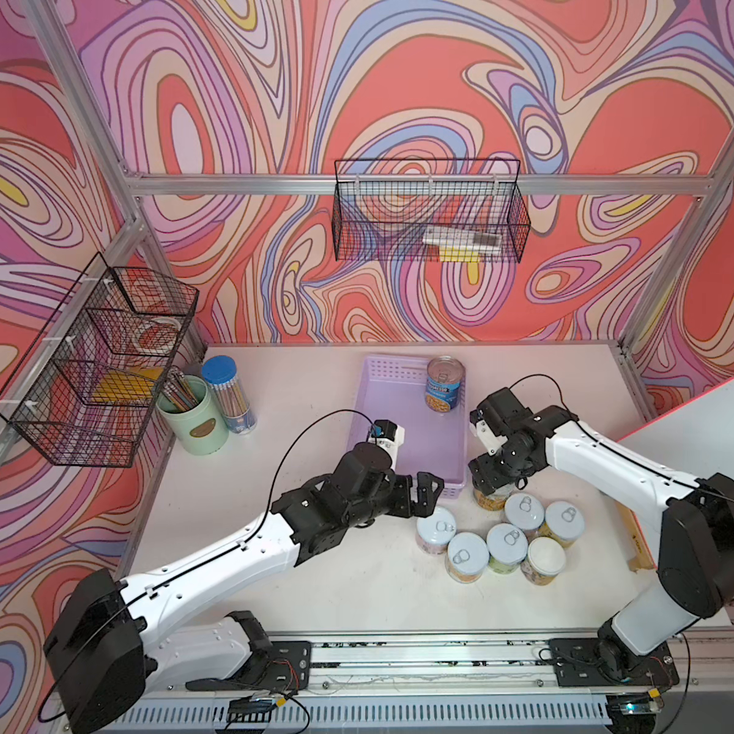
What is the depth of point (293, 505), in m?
0.567
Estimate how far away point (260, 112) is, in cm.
83.1
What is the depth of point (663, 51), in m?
0.755
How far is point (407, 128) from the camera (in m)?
0.848
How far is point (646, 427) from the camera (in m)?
0.917
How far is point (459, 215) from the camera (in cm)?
98.8
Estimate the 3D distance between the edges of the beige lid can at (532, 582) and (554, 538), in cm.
8.9
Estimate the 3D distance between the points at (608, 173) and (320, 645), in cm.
106.5
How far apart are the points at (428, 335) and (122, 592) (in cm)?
95.8
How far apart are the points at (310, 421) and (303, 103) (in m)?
0.587
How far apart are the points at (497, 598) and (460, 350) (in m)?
0.649
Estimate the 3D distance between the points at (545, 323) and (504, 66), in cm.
62.5
